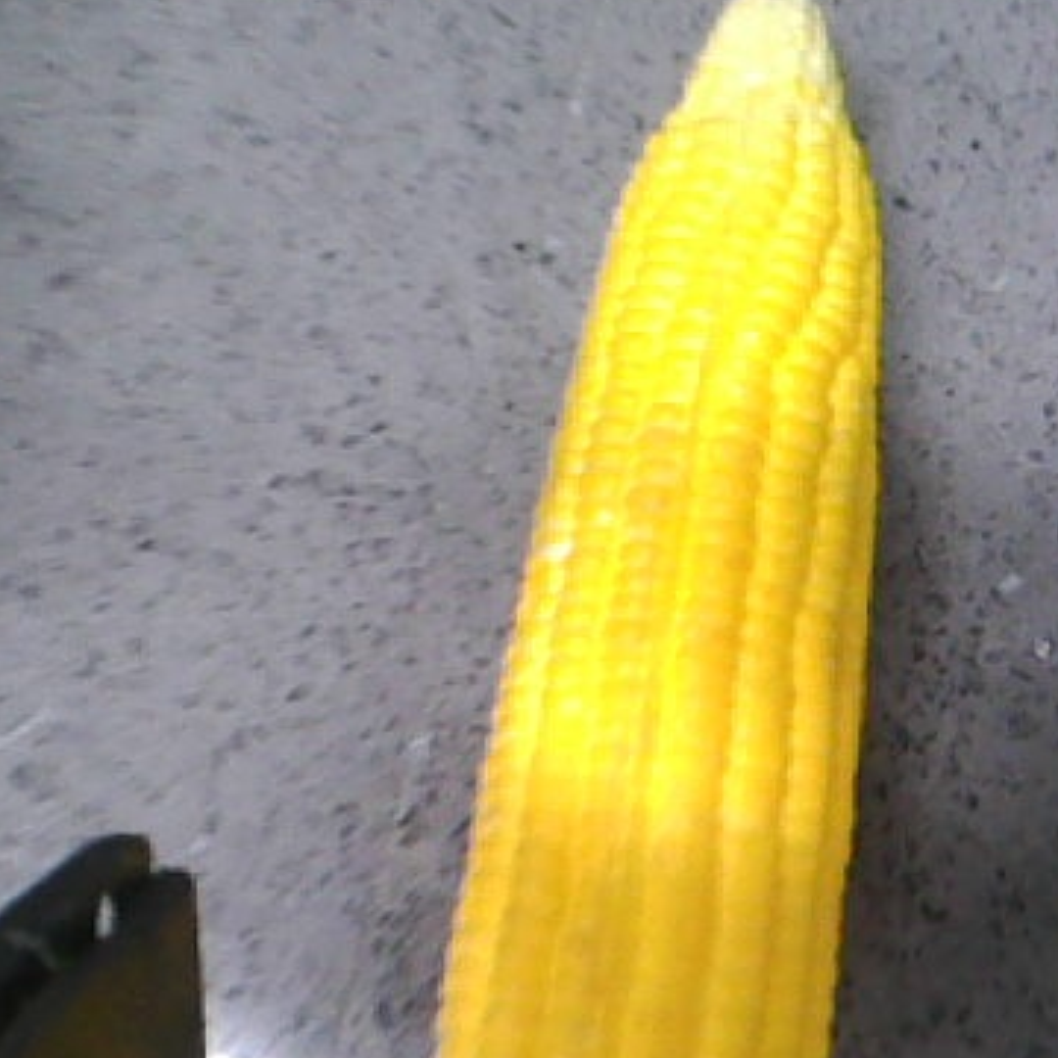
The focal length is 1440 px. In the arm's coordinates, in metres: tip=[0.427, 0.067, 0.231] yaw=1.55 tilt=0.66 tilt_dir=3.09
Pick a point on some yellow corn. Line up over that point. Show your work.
Yellow corn: at (645, 941)
Where the gripper would land: (646, 946)
Error right in the picture ≈ 0.000 m
Error up in the picture ≈ 0.001 m
Picture right, in the arm's axes = (cos(yaw), sin(yaw)) = (cos(1.55), sin(1.55)) = (0.021, 1.000)
Picture up, in the arm's axes = (-sin(yaw), cos(yaw)) = (-1.000, 0.021)
Move = error right · picture right + error up · picture up = 0.000 · (0.021, 1.000) + 0.001 · (-1.000, 0.021) = (-0.001, 0.000) m
Goal = tip + move = (0.427, 0.067) + (-0.001, 0.000) = (0.426, 0.067) m
Length of the move = √((-0.001)² + 0.000²) = 0.001 m
Lined up to begin with (within 0.02 m)? 0.001 < 0.02, so yes
